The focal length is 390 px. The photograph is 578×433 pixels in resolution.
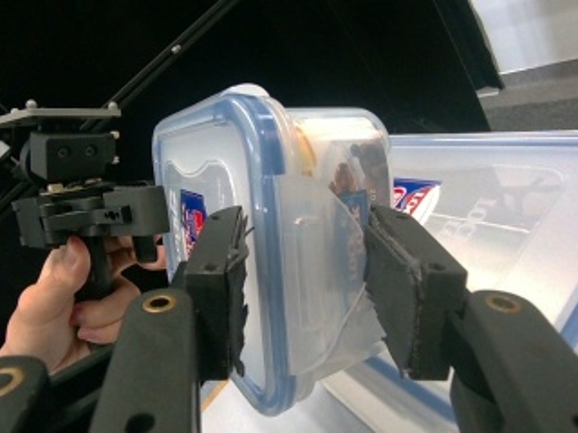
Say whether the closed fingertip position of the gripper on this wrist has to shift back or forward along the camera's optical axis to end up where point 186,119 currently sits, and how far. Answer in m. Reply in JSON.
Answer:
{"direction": "forward", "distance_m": 0.053}

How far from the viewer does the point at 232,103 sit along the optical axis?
114 millimetres

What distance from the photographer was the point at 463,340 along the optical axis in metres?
0.071

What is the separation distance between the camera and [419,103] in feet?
4.571

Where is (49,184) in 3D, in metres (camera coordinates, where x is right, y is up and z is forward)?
(-0.157, 0.021, 0.249)

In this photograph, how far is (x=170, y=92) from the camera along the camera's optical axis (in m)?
1.128

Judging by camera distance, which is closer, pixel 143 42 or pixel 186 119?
pixel 186 119

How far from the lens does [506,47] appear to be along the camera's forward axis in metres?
1.610

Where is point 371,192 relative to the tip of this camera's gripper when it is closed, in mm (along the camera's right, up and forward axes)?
(20, 14, 5)

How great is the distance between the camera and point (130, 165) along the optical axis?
3.615 ft

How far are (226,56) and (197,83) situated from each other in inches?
5.11

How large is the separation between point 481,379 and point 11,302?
1271 mm

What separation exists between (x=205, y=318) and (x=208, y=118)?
0.087 m

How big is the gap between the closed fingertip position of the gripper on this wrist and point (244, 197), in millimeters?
21

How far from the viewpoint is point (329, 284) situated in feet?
0.373

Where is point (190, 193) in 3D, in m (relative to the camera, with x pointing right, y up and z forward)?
(-0.044, 0.010, 0.174)

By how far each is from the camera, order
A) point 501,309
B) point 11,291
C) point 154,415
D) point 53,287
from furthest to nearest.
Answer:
point 11,291
point 53,287
point 501,309
point 154,415

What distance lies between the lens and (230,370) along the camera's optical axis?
0.263 feet

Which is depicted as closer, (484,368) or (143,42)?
(484,368)

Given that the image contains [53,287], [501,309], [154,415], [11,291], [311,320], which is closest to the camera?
[154,415]

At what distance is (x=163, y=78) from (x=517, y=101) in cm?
137.2

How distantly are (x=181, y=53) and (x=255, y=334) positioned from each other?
1.134 metres

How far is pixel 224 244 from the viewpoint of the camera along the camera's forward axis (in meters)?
0.085

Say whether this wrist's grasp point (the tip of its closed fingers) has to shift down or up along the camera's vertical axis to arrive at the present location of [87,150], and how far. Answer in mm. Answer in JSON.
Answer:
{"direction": "up", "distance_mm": 52}

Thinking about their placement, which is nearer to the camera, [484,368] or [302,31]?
[484,368]

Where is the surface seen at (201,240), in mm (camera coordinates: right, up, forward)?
(-20, -5, 87)

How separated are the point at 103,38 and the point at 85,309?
104.0cm
